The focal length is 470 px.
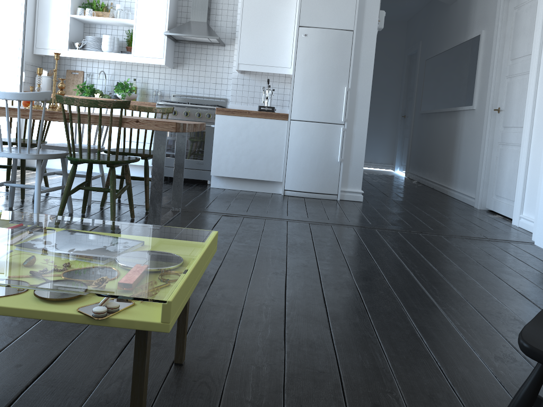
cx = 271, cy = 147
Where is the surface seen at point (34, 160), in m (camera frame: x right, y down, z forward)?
(-2.81, 0.15, 5.53)

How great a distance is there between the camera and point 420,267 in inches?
107

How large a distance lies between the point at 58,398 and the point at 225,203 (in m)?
3.05

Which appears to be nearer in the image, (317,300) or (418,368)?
(418,368)

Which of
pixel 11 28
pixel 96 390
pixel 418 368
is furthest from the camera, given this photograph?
pixel 11 28

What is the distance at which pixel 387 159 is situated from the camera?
387 inches

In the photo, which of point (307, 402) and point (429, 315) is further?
point (429, 315)

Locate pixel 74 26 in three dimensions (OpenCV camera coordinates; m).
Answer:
(-2.37, -1.46, 5.62)

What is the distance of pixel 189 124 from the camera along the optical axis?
10.7 ft

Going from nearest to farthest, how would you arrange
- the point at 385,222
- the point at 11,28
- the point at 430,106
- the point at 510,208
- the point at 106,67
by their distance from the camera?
the point at 385,222
the point at 510,208
the point at 106,67
the point at 430,106
the point at 11,28

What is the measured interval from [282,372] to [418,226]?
2.83 m

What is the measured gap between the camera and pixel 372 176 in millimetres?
8118

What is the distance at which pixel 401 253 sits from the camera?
301 cm

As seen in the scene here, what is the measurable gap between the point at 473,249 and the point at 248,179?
249 cm

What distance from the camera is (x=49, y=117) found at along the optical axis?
2911mm

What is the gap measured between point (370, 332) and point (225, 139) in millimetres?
3459

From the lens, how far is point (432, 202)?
548cm

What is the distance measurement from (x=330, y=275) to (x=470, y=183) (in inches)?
152

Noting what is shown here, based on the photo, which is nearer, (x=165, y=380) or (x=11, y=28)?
(x=165, y=380)

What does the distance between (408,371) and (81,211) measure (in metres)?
2.66

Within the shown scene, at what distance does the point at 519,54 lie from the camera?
4799 mm

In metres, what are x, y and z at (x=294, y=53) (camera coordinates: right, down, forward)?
(0.25, -1.07, 5.27)

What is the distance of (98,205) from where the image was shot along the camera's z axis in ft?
12.0
